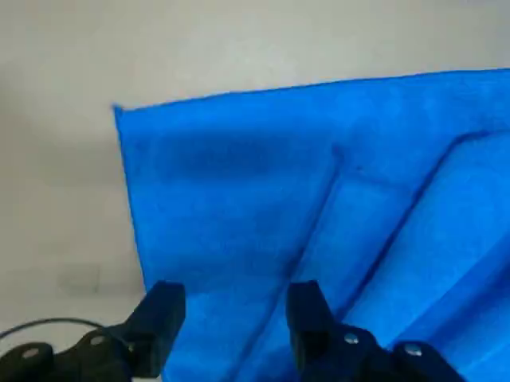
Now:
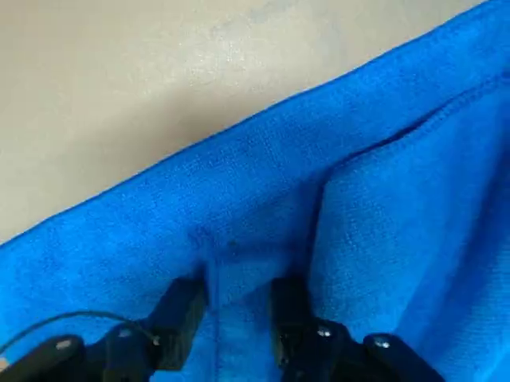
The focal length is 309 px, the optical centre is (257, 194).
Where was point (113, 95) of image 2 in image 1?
[326, 15]
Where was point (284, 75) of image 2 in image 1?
[455, 51]
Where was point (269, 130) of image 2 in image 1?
[429, 89]
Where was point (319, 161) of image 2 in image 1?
[453, 127]
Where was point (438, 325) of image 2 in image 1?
[486, 291]
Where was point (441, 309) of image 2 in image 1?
[492, 278]
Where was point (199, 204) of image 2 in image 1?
[352, 126]
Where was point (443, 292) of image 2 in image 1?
[499, 266]
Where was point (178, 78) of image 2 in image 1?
[379, 23]
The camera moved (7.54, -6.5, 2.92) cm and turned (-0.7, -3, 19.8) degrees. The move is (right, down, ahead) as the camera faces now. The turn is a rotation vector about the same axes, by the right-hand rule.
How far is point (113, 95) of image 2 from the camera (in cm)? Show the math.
Match in image 1: (326, 15)
Lens distortion: small
Without the rotation = (326, 15) rotated by (0.7, 3, -19.8) degrees = (277, -7)
Disparity in x = 277 − 113 = 164 px
Pixels from centre = 277 − 257 = 20 px
Depth = (focal length × move right − pixels from centre × move ahead) ÷ disparity = (309 × 7.54 − 20 × 2.92) ÷ 164 = (2329.86 − 58.4) ÷ 164 = 2271.46 ÷ 164 = 13.9 cm
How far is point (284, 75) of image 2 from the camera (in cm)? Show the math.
Match in image 1: (455, 51)
Lens distortion: small
Without the rotation = (455, 51) rotated by (0.7, 3, -19.8) degrees = (416, -22)
Disparity in x = 416 − 284 = 132 px
Pixels from centre = 416 − 257 = 159 px
Depth = (focal length × move right − pixels from centre × move ahead) ÷ disparity = (309 × 7.54 − 159 × 2.92) ÷ 132 = (2329.86 − 464.28) ÷ 132 = 1865.58 ÷ 132 = 14.1 cm
